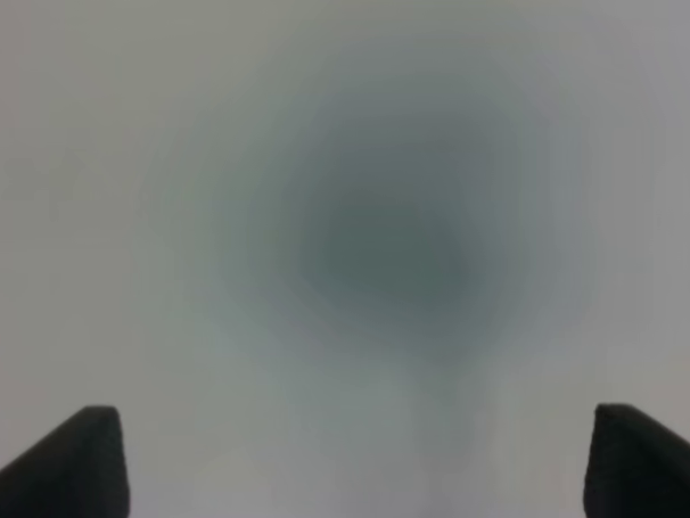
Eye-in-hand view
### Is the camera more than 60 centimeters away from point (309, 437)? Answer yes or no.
No

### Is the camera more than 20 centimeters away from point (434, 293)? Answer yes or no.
Yes

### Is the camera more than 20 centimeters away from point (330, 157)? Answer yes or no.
Yes

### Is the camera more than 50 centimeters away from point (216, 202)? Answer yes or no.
No

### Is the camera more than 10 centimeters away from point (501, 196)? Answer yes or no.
Yes

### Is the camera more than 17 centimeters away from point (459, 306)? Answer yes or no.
Yes

